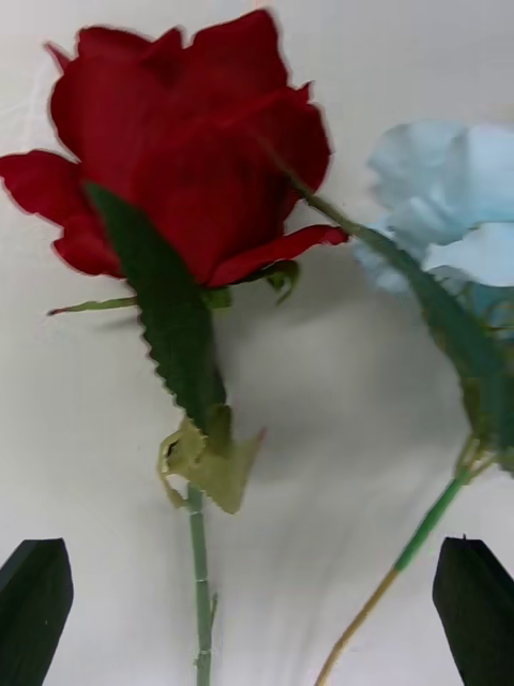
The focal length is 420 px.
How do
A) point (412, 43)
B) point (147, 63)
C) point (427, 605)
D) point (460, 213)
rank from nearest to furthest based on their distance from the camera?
point (147, 63) < point (460, 213) < point (412, 43) < point (427, 605)

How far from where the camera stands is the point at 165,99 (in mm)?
90

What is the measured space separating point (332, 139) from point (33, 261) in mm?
116

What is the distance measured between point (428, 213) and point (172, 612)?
18.4 centimetres

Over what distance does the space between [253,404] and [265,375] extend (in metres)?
0.013

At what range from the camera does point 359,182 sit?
0.159 meters

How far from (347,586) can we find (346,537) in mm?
25

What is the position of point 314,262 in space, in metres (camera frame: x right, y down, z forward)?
(0.023, -0.031, 0.162)

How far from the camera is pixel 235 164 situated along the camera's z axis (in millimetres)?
97

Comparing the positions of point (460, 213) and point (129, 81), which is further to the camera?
point (460, 213)

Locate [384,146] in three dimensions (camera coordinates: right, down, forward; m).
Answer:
(0.042, -0.064, 0.135)

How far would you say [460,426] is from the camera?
0.603ft

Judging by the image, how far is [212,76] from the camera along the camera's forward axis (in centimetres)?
9.3

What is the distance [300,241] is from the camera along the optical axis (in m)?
0.106

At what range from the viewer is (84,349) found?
0.154 metres

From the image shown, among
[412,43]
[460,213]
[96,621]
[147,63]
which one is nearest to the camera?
[147,63]

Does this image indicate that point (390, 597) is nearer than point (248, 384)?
No

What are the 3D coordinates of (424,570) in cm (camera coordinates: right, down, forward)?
(7.9, 10.6, 19.4)

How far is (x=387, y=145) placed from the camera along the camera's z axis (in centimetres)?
13.4

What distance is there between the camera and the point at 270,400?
16.8 cm

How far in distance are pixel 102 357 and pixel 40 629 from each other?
8.9 centimetres

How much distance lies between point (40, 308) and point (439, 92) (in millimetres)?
169

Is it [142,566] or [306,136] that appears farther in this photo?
[142,566]
